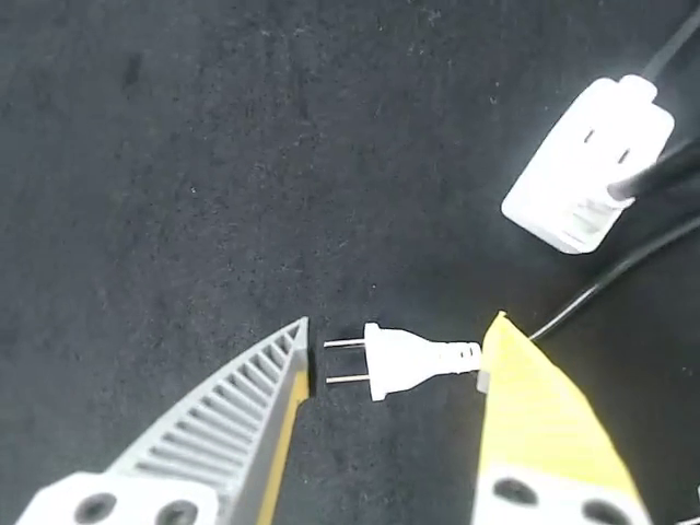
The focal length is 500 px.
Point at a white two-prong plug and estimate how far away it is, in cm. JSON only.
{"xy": [404, 362], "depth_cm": 16.2}
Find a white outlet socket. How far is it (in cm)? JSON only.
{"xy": [590, 164], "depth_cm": 15.2}
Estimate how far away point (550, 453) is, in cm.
7.7
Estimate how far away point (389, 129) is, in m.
0.18
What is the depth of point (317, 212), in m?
0.18
